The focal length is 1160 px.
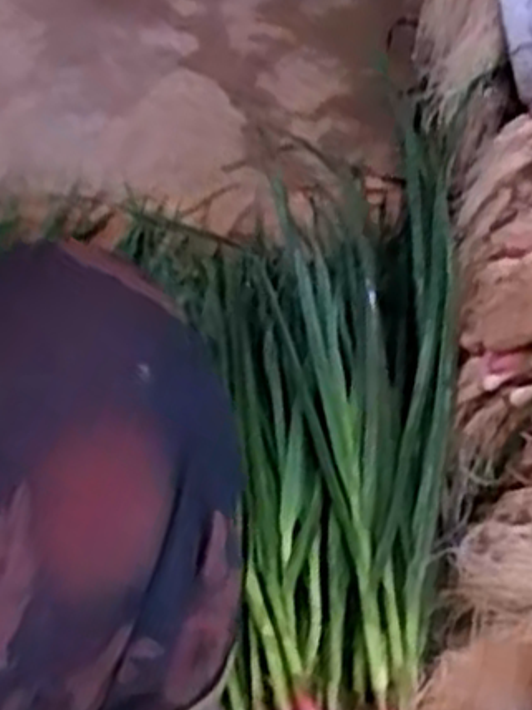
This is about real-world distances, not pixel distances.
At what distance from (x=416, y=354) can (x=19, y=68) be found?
78.7 cm

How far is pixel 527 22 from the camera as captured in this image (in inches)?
33.55

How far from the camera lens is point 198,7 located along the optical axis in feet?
4.87

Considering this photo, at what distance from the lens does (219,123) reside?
1247mm

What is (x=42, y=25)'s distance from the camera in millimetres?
1518

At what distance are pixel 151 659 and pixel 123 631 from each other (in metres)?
0.01

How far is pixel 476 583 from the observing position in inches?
26.08

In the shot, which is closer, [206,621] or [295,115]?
[206,621]

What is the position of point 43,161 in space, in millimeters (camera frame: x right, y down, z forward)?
(-226, -194, 1248)

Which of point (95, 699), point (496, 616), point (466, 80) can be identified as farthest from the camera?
point (466, 80)

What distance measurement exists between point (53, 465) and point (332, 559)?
1.218 feet

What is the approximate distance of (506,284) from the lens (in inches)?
30.81

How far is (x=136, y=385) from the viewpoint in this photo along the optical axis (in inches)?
14.54

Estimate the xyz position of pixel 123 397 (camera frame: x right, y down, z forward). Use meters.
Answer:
(-0.044, 0.014, 0.367)

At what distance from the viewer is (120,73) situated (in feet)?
4.60

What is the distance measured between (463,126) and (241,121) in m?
0.35

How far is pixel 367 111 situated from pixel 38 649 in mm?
986

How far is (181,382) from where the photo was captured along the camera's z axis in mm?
382

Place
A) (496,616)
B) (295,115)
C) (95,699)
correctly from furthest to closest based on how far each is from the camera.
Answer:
(295,115) > (496,616) > (95,699)

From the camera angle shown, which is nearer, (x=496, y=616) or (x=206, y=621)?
(x=206, y=621)

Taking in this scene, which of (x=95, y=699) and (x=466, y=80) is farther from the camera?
(x=466, y=80)

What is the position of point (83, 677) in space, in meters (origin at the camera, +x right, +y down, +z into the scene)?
(-0.059, 0.103, 0.366)

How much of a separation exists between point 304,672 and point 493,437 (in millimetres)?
212
